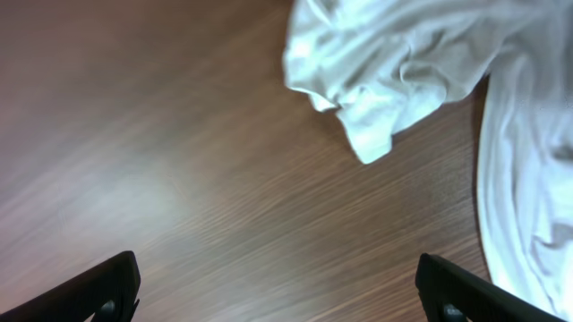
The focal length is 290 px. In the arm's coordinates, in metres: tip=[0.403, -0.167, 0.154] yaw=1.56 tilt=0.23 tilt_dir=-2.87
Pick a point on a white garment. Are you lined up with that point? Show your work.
White garment: pixel (389, 58)
Spot straight below the gripper: (296, 160)
Offset right in the picture ≈ 0.064 m
Offset up in the picture ≈ 0.082 m
Picture right, in the arm's axes = (cos(yaw), sin(yaw)) = (cos(1.56), sin(1.56)) = (0.011, 1.000)
Picture up, in the arm's axes = (-sin(yaw), cos(yaw)) = (-1.000, 0.011)
Move = offset right · picture right + offset up · picture up = 0.064 · (0.011, 1.000) + 0.082 · (-1.000, 0.011) = (-0.081, 0.065) m
Target = tip + move = (0.403, -0.167) + (-0.081, 0.065) = (0.322, -0.102) m
Length of the move = √((-0.081)² + 0.065²) = 0.104 m
Lined up (within 0.02 m)? 0.104 ≥ 0.02, so no
